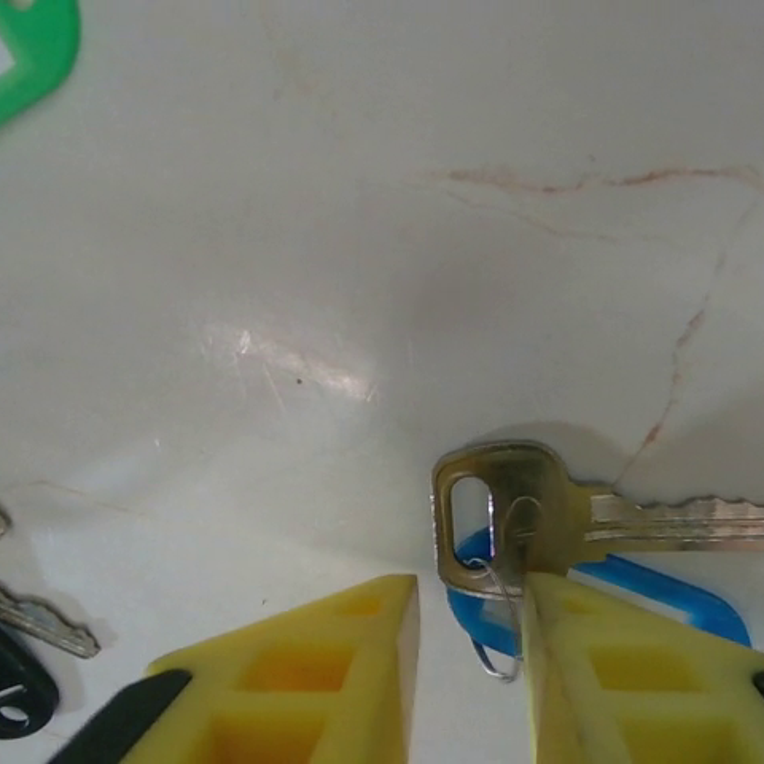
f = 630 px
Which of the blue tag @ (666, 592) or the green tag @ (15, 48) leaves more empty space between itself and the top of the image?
the blue tag
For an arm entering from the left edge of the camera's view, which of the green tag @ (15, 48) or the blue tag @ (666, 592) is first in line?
the green tag
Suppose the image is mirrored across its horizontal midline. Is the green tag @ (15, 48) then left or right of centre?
left
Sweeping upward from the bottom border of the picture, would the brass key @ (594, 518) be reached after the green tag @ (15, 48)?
no
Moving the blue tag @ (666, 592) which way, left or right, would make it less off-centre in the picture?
left
